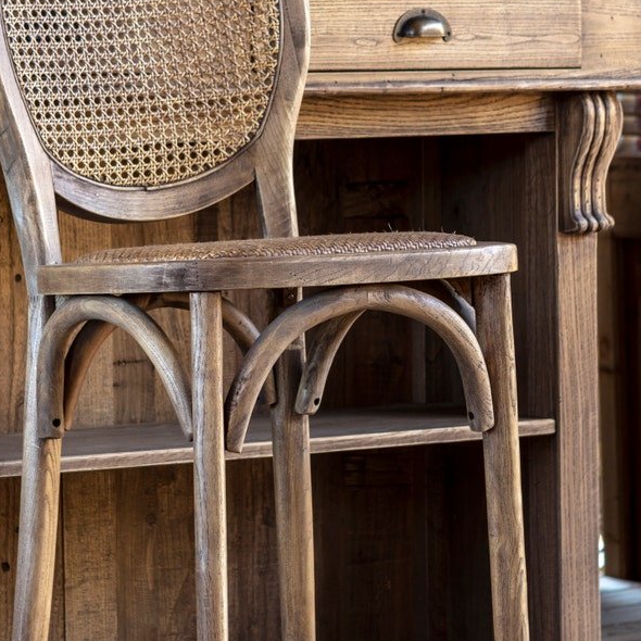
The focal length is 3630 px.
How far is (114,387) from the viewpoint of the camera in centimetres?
480

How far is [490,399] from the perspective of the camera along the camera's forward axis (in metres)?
3.55

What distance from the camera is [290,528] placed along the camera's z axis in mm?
3897

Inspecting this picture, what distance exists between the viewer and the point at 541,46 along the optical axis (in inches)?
177

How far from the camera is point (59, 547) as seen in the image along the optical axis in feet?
15.4

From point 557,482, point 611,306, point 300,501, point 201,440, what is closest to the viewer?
point 201,440

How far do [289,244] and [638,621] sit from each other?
3.73 metres

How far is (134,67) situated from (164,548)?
3.69 feet

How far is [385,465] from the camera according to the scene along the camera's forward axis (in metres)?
5.11

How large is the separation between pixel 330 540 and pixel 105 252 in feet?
5.05

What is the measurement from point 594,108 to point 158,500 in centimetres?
79

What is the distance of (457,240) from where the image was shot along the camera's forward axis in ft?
11.6

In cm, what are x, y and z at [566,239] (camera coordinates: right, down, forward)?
(31, -10, 463)

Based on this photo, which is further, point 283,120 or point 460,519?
point 460,519

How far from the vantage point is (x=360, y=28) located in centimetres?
429

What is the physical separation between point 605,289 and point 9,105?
4.29 m

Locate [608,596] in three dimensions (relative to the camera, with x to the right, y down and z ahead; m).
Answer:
(0.60, 0.57, 7.56)

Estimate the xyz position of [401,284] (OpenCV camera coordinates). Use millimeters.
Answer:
(78, -35, 3495)

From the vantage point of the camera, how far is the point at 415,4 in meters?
4.35

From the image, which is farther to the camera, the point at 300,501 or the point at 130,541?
the point at 130,541

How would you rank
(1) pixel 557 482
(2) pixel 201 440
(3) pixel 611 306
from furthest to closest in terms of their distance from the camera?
(3) pixel 611 306 > (1) pixel 557 482 > (2) pixel 201 440

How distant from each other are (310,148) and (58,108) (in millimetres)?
1187

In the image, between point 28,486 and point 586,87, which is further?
point 586,87
